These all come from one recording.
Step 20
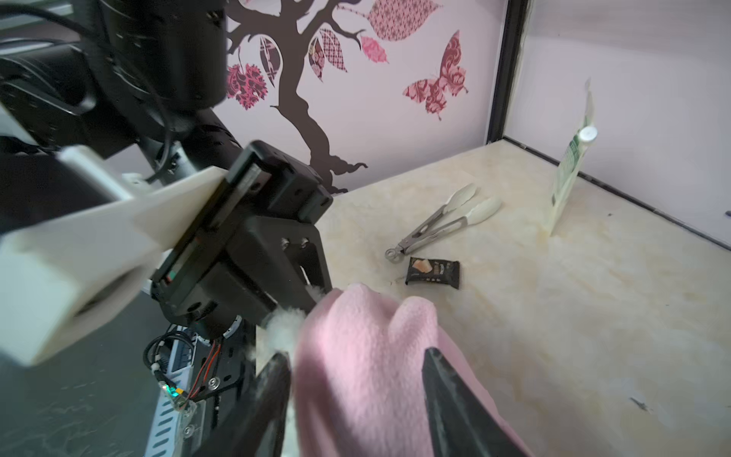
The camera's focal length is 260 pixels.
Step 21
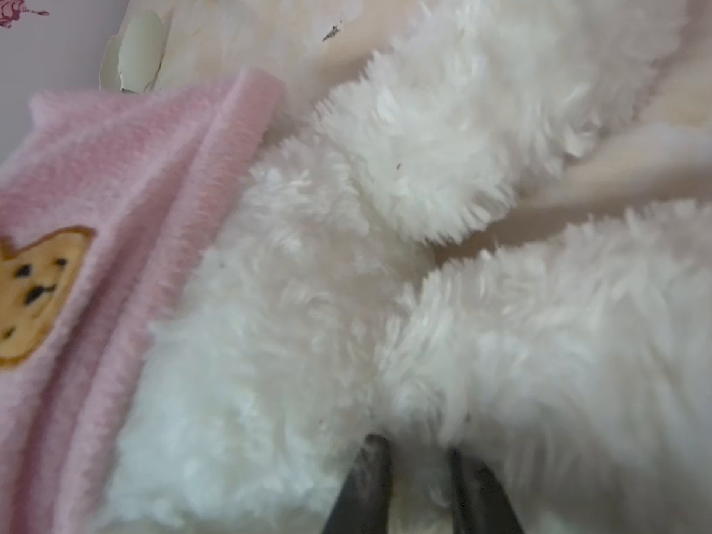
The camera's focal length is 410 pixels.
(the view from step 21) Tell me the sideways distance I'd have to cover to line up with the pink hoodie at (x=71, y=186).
left by 11.4 cm
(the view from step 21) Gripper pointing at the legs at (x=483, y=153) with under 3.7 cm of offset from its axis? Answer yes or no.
no
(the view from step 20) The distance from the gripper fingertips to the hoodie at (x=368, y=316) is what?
1.9 cm
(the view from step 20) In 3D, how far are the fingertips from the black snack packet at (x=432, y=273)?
34.6 cm
